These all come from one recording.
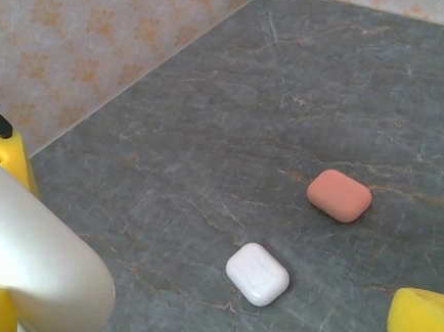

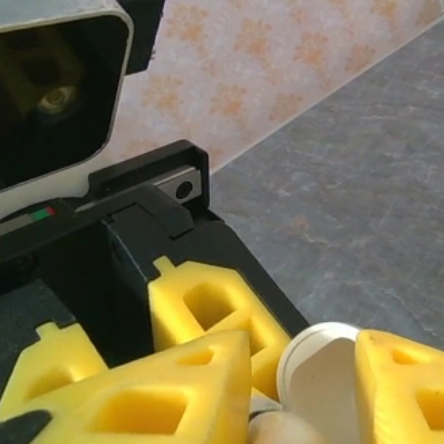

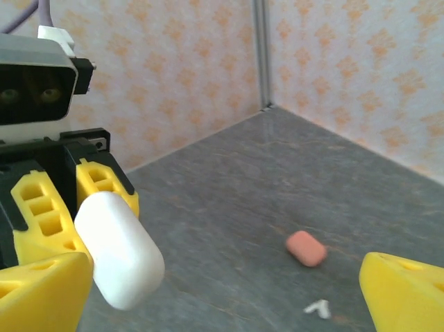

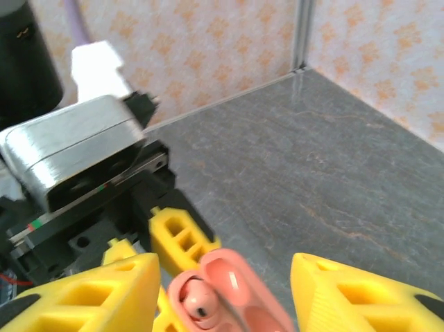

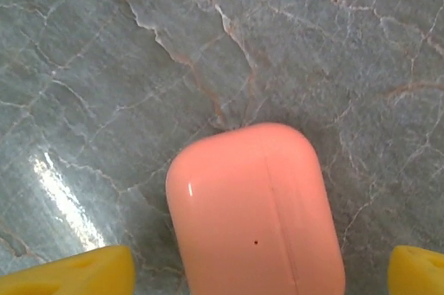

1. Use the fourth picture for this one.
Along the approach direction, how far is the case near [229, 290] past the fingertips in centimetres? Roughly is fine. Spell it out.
two centimetres
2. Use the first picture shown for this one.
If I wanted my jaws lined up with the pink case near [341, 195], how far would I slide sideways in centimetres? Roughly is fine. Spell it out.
right by fourteen centimetres
